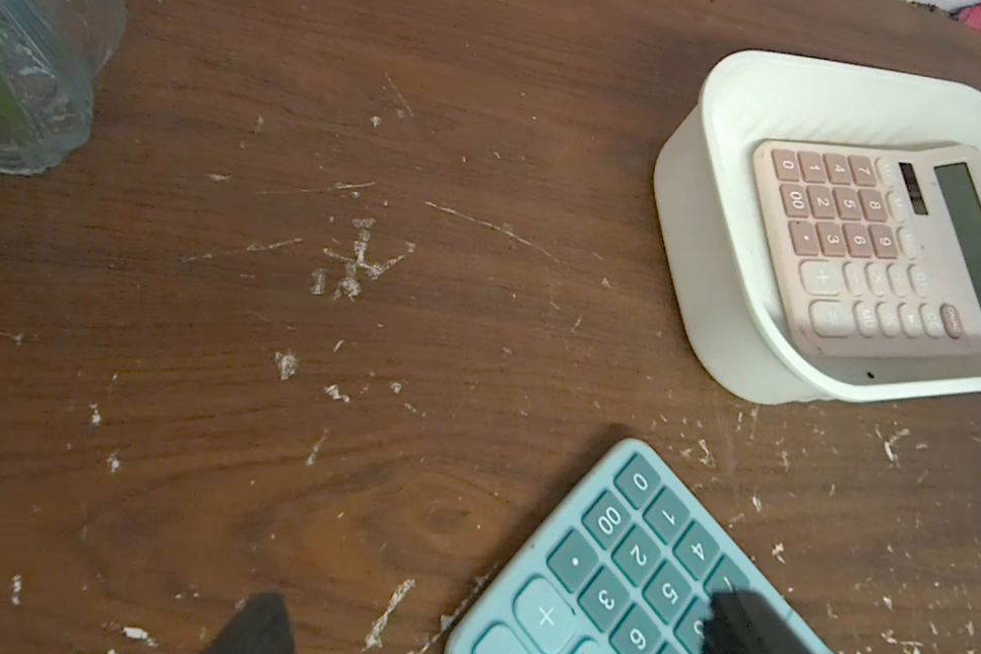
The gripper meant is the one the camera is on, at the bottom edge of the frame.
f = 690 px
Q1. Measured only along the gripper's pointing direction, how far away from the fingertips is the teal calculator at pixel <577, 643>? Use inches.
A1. 3.9 in

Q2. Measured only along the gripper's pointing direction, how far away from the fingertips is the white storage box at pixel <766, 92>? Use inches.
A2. 11.4 in

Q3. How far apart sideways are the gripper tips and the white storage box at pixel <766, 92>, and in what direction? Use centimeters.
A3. right: 14.4 cm

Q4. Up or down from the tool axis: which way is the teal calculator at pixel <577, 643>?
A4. down

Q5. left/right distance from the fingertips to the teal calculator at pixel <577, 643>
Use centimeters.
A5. right: 3.1 cm

